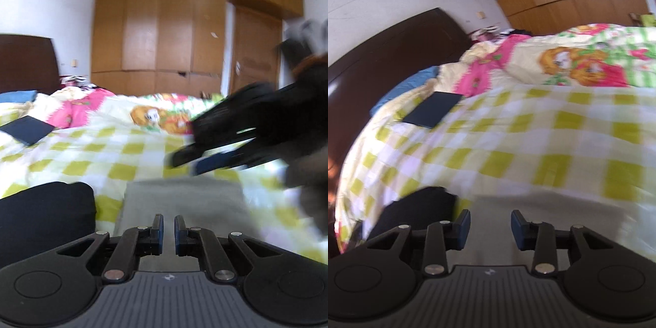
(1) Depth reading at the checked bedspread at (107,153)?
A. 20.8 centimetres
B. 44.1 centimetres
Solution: B
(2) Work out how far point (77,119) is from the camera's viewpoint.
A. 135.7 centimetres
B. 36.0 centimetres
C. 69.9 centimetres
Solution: C
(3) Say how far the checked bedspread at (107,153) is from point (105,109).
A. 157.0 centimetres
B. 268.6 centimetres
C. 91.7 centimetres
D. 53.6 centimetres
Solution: D
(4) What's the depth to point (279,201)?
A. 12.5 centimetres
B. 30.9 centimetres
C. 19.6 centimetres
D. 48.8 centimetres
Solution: B
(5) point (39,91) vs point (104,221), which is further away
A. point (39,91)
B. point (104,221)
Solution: A
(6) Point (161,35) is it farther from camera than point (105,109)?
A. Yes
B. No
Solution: A
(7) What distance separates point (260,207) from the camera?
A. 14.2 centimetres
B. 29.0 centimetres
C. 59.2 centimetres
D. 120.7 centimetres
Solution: B
